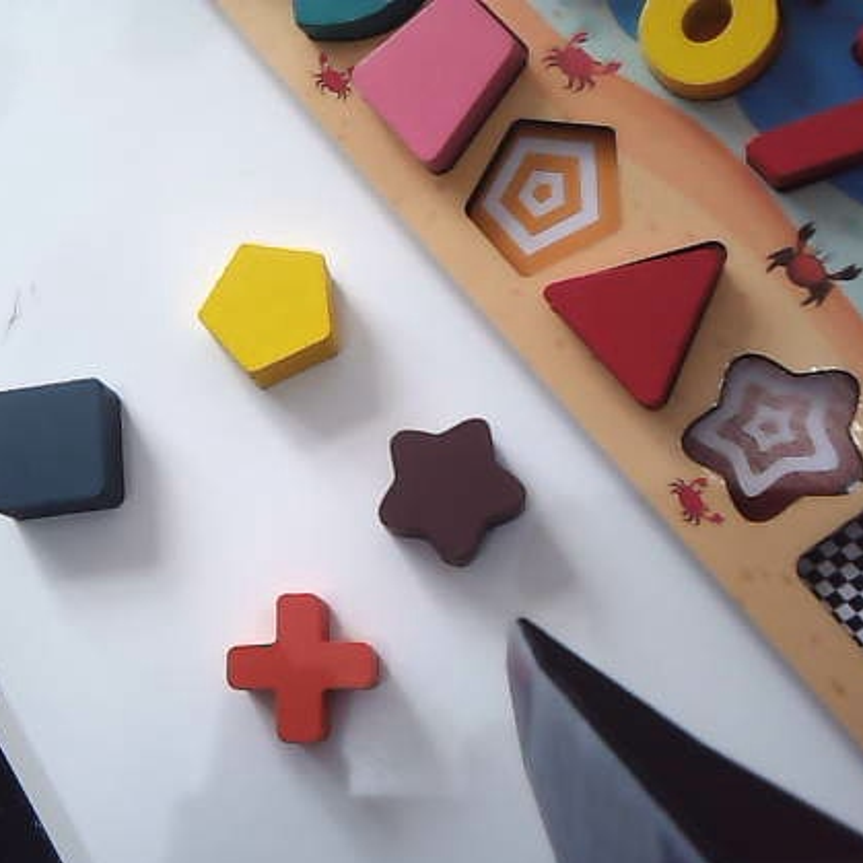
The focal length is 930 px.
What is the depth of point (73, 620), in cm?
25.8
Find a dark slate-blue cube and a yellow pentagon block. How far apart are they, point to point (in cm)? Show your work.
Dark slate-blue cube: pixel (52, 433), depth ≈ 24.8 cm
Yellow pentagon block: pixel (268, 307), depth ≈ 24.3 cm
Difference in the image plane ≈ 6.6 cm
Depth difference = 24.8 - 24.3 = 0.5 cm
Straight-line distance = √(difference in the image plane² + depth difference²) = √(6.6² + 0.5²) = 6.6 cm
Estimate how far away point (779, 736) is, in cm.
20.9
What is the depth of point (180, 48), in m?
0.281
